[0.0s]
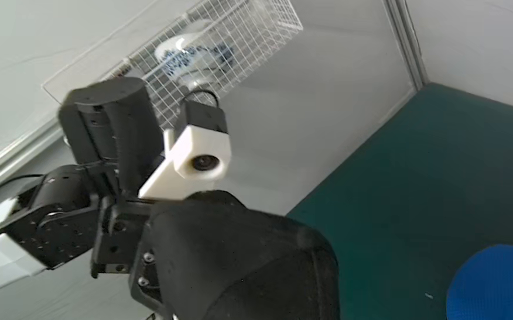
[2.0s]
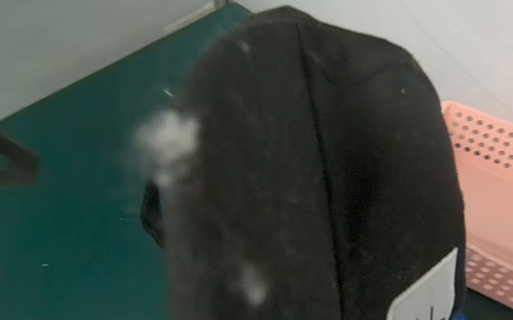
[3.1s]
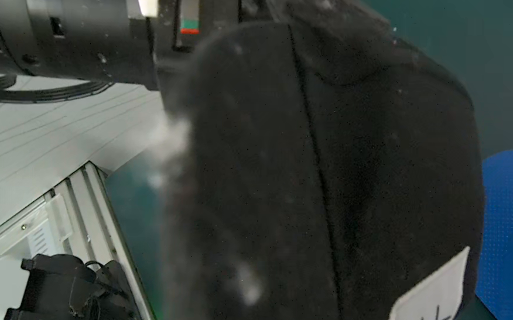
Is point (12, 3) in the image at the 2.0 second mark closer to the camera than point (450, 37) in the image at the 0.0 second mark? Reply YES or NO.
YES
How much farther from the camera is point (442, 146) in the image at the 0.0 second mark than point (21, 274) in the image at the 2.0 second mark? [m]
0.278 metres
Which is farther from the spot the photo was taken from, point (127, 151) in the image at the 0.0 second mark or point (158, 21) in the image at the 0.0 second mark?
point (158, 21) in the image at the 0.0 second mark
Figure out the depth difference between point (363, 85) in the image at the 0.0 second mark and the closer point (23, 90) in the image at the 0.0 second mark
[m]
roughly 0.206 metres
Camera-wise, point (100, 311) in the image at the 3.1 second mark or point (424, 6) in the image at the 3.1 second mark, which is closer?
point (100, 311) in the image at the 3.1 second mark
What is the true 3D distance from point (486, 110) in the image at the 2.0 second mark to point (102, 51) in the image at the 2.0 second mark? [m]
roughly 0.637 metres
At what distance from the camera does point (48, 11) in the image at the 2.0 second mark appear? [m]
roughly 0.670 metres
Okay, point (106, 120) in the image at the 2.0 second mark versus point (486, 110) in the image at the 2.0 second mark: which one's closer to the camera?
point (486, 110) in the image at the 2.0 second mark
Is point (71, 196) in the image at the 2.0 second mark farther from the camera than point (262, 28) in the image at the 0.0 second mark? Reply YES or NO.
NO
